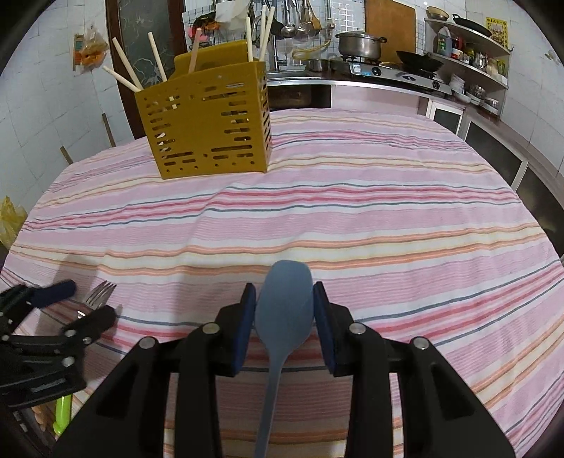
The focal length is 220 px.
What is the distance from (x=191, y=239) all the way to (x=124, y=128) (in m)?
1.859

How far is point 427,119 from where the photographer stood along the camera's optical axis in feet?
1.212

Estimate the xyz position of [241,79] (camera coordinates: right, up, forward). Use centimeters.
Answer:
(-4.1, 15.0, 17.3)

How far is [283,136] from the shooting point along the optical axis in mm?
303

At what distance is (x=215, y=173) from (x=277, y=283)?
0.617 feet

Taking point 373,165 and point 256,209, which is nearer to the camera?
point 256,209

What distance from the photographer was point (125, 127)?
4.203 feet

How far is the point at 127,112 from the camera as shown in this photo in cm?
120.1

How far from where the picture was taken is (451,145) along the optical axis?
11.09 inches

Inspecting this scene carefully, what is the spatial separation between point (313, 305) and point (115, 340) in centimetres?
15.1

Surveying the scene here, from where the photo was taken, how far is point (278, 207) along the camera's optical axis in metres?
0.197

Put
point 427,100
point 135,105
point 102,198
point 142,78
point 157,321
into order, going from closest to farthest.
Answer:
1. point 157,321
2. point 102,198
3. point 427,100
4. point 142,78
5. point 135,105

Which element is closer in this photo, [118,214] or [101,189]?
[118,214]

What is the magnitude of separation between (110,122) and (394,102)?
2058 millimetres

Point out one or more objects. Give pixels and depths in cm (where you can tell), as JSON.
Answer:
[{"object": "holder", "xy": [208, 127], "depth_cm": 21.0}, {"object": "blue spoon", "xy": [282, 317], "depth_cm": 10.3}, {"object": "fork", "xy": [100, 292], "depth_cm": 14.0}, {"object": "yellow bag", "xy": [11, 222]}]

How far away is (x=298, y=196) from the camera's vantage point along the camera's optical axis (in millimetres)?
206

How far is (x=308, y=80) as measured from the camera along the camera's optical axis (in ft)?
2.590

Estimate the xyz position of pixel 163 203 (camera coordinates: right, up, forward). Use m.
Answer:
(-0.135, 0.032, 0.219)
